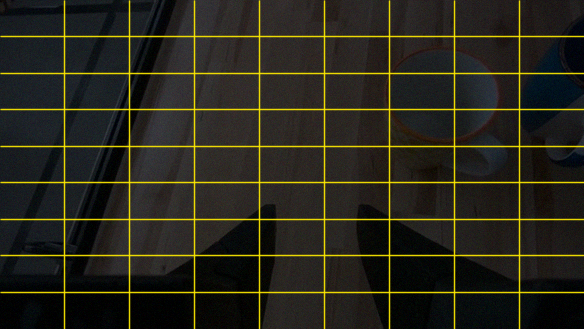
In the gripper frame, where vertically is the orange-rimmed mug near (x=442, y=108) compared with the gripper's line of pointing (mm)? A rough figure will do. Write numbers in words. up: ten millimetres
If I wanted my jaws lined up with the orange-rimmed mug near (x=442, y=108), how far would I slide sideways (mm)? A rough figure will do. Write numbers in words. right: one hundred forty millimetres
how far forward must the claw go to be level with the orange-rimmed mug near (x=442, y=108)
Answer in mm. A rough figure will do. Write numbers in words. two hundred six millimetres
